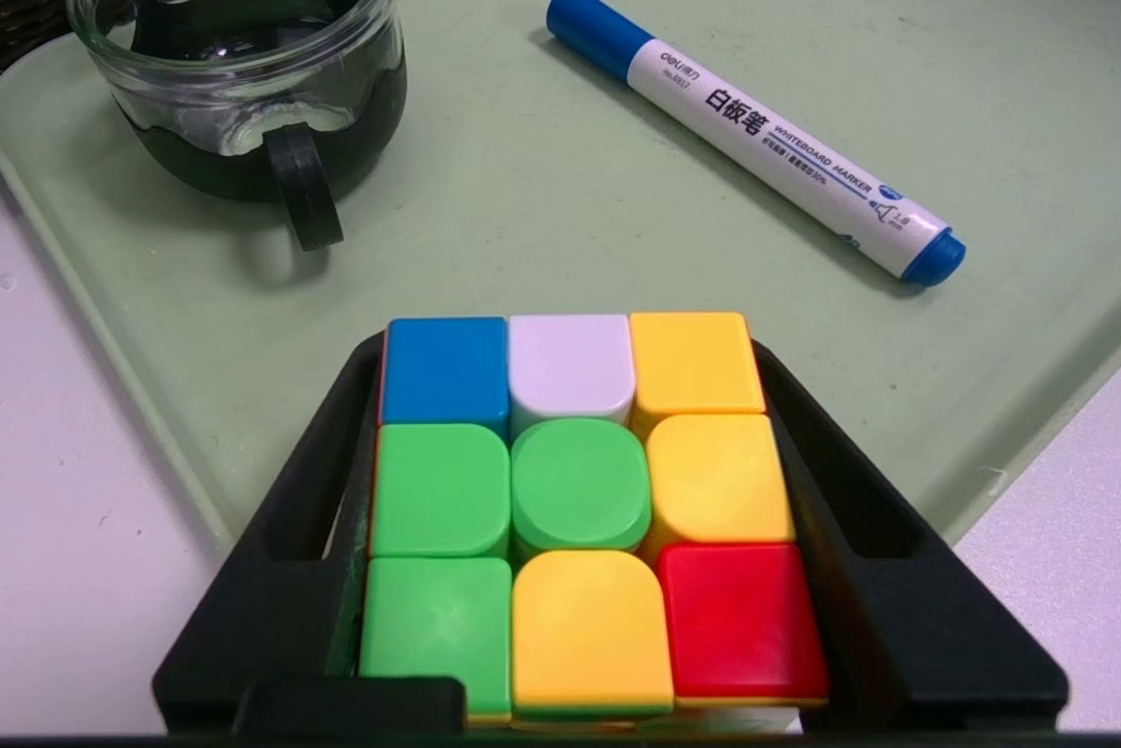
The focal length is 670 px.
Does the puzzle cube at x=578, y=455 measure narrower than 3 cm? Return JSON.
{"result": true}
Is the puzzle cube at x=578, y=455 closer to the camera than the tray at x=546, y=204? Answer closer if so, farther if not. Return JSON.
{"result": "closer"}
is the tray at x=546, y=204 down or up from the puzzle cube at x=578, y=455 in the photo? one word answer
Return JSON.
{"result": "up"}
